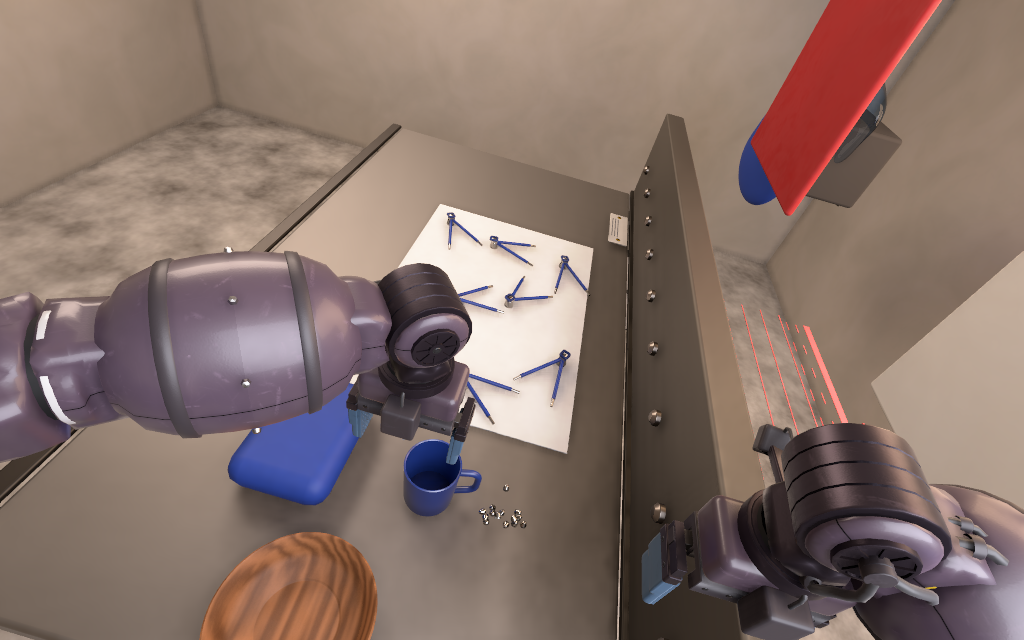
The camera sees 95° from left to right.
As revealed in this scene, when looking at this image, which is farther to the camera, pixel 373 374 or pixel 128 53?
pixel 128 53

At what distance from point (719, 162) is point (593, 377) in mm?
2262

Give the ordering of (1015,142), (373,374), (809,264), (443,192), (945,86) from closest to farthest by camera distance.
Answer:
(373,374), (443,192), (1015,142), (945,86), (809,264)

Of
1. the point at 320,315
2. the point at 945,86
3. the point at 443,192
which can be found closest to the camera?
the point at 320,315

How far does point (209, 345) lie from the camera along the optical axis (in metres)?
0.28

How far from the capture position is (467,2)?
248.7 centimetres

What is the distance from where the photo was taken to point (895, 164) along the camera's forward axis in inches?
85.99

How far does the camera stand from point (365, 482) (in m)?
0.77

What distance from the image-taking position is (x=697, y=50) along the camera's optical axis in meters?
2.42

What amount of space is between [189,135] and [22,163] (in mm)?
855

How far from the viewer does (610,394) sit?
101.7cm

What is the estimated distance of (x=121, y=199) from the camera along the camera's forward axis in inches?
89.87

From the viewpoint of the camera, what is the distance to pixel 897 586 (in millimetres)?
247

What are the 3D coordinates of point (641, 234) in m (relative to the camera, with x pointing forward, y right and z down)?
(1.385, 0.380, -0.251)

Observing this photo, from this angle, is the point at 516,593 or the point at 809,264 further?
the point at 809,264

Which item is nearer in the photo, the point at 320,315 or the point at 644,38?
the point at 320,315

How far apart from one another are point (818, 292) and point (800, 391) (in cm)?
56.6

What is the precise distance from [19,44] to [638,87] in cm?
282.4

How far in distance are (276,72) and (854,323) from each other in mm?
3488

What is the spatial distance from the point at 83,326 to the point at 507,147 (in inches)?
113.86

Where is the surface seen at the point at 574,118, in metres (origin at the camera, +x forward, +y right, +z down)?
(2.760, 0.366, -1.179)

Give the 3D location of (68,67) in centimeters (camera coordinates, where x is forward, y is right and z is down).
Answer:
(218.4, -205.3, -116.9)

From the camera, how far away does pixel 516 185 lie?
1611 mm
